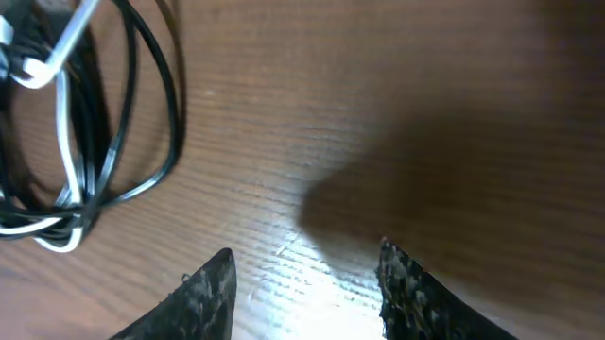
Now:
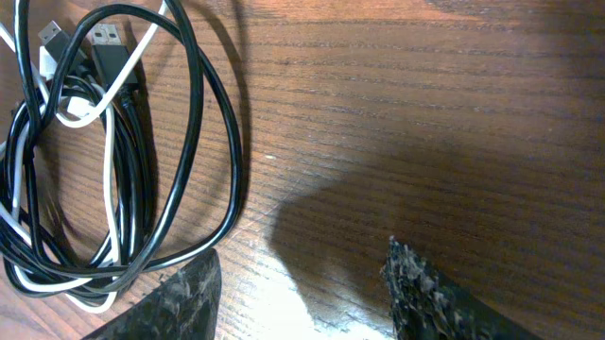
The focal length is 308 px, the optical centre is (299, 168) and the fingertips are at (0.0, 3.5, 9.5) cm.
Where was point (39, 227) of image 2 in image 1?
[8, 184]
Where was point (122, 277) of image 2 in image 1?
[83, 212]
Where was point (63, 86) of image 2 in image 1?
[20, 50]
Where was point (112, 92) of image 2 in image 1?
[62, 56]
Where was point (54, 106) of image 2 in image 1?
[13, 71]
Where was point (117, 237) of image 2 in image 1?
[77, 182]
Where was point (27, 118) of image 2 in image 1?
out of view
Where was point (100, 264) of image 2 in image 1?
[63, 206]
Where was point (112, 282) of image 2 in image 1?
[74, 219]
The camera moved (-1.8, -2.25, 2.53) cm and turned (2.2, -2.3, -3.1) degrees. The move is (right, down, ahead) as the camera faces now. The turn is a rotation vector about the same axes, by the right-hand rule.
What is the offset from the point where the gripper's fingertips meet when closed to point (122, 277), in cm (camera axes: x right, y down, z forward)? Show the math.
In image 1: (83, 212)
Lens distortion: small
Corrected for the turn = (83, 212) rotated by (-2.2, 2.3, 3.1) degrees = (98, 212)
Parallax in y = 212 - 277 = -65 px
Pixels from centre = 212 - 168 = 44 px
Depth = (focal length × move down - pixels from centre × move ahead) / parallax = (308 × (-2.25) - 44 × 2.53) / (-65) = (-693 - 111.32) / (-65) = -804.32 / (-65) = 12.4 cm
Right of the camera = (x - centre x) × depth / focal length = (122 - 299) × 12.4 / 308 = -7.1 cm
Down from the camera = (y - centre y) × depth / focal length = (277 - 168) × 12.4 / 308 = 4.4 cm
Offset = (right, down, depth) - fingertips = (-7.1, 4.4, 12.4) - (0.0, 3.5, 9.5) = (-7.1, 0.9, 2.9) cm
If I closed now, would that point be between the fingertips? no
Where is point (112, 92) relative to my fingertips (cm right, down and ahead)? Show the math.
In image 1: (62, 56)
Lens distortion: small
Corrected for the turn = (62, 56) rotated by (-2.2, 2.3, 3.1) degrees = (90, 60)
Parallax in y = 60 - 92 = -32 px
Pixels from centre = 60 - 168 = -108 px
Depth = (focal length × move down - pixels from centre × move ahead) / parallax = (308 × (-2.25) - (-108) × 2.53) / (-32) = (-693 - (-273.24)) / (-32) = -419.76 / (-32) = 13.1 cm
Right of the camera ≈ -8.1 cm
Down from the camera ≈ -3.3 cm
Offset = (right, down, depth) - fingertips = (-8.1, -3.3, 13.1) - (0.0, 3.5, 9.5) = (-8.1, -6.8, 3.6) cm
If I closed now, would that point be between the fingertips? no
